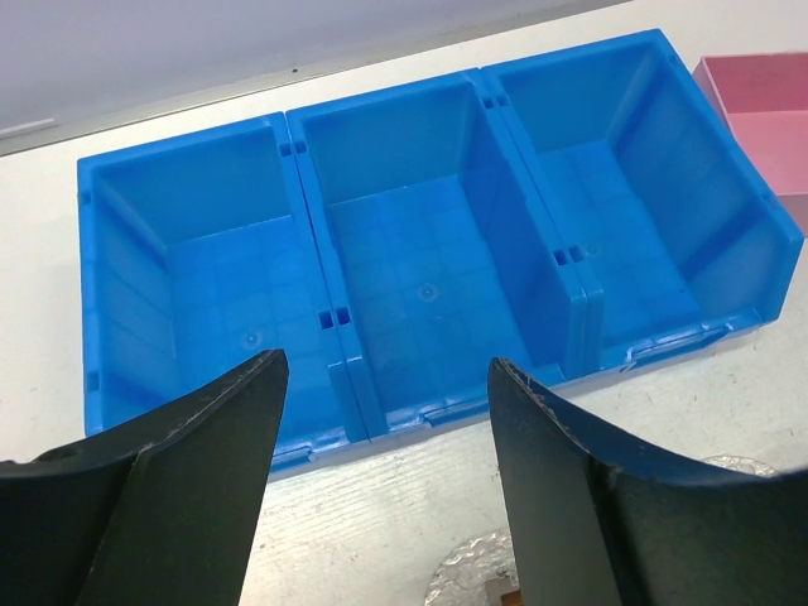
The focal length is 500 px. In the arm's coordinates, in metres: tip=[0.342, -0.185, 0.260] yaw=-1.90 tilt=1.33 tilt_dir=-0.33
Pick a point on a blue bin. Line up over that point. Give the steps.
Blue bin: pixel (543, 215)
Spot straight below the gripper: (399, 471)
Error right in the picture ≈ 0.095 m
Error up in the picture ≈ 0.146 m
Picture right, in the arm's axes = (cos(yaw), sin(yaw)) = (cos(-1.90), sin(-1.90)) = (-0.323, -0.946)
Picture up, in the arm's axes = (-sin(yaw), cos(yaw)) = (0.946, -0.323)
Move = error right × picture right + error up × picture up = 0.095 × (-0.323, -0.946) + 0.146 × (0.946, -0.323) = (0.107, -0.137) m
New position = tip + move = (0.342, -0.185) + (0.107, -0.137) = (0.449, -0.322) m
Length of the move = √(0.107² + (-0.137)²) = 0.174 m
Already lined up (within 0.02 m)? 0.174 ≥ 0.02, so no
